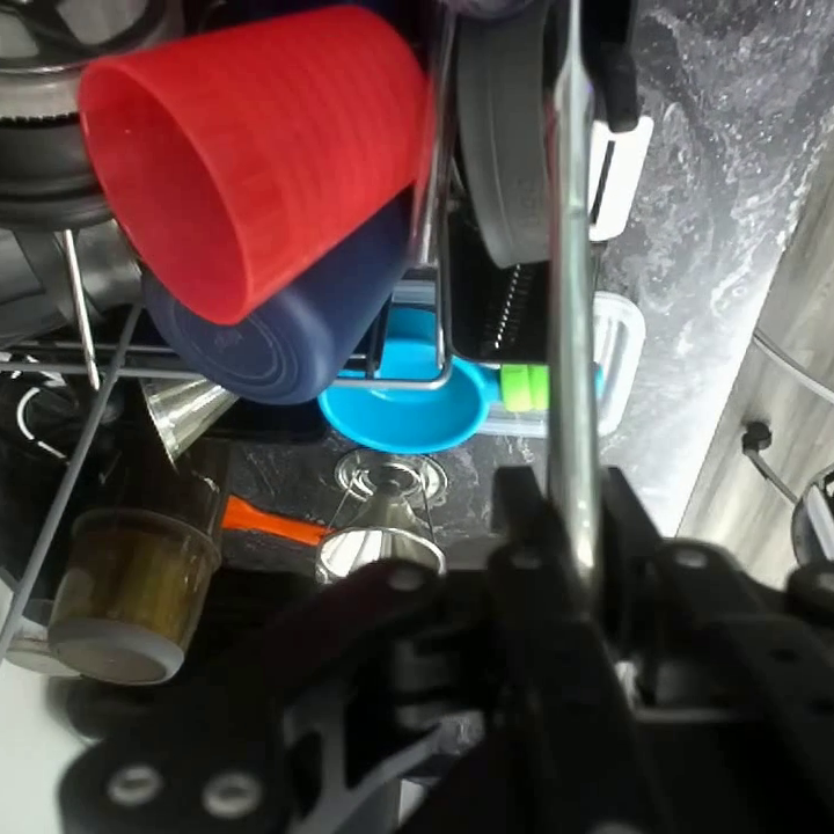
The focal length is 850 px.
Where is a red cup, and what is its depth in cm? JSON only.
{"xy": [251, 119], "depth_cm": 21.7}
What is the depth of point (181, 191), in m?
0.26
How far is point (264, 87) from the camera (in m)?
0.22
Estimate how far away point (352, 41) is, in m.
0.24
